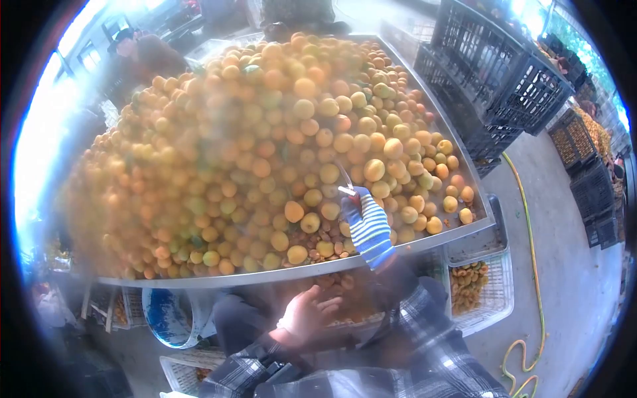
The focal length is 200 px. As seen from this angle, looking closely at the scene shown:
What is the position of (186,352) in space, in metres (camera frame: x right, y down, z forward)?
(-0.639, 0.667, 0.573)

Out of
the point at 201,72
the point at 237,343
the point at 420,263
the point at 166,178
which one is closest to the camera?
the point at 237,343

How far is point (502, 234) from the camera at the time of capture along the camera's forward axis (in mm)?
589

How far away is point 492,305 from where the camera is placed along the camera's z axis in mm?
593

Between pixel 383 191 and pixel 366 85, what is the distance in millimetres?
343

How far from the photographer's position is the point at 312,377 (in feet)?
0.883

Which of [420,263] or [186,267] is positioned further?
[420,263]

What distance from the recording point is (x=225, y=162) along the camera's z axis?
449mm

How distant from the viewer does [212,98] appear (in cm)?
40.8

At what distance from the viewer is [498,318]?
1.563 ft

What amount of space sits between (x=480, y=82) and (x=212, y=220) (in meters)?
0.874

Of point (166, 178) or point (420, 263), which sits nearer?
point (166, 178)

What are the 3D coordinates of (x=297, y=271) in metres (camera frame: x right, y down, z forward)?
(-0.062, 0.139, 0.412)

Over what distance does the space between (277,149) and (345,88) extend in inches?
9.41

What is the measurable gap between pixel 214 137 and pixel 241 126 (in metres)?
0.079

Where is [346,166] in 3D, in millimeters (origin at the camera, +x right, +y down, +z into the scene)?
(45, -96, 486)

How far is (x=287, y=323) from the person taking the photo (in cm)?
33.1

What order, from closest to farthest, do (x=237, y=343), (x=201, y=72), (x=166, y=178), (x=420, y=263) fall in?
(x=237, y=343)
(x=201, y=72)
(x=166, y=178)
(x=420, y=263)

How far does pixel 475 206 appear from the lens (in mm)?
478

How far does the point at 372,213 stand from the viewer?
331 millimetres

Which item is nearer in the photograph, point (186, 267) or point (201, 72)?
point (201, 72)

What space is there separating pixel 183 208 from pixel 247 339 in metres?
0.376

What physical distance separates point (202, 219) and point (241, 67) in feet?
1.344
